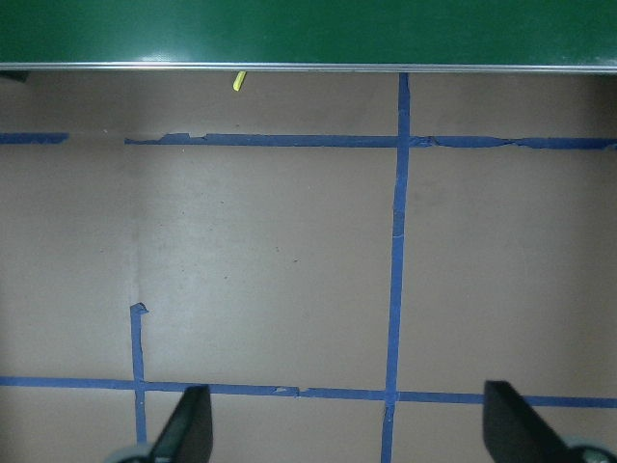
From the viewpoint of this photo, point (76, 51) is 12.9 in away.
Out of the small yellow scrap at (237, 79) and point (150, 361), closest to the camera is the small yellow scrap at (237, 79).
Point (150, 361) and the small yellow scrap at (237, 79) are 11.1 in apart.
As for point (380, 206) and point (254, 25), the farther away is point (380, 206).
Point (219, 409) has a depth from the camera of 17.6 in.
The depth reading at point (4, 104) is 16.1 in.
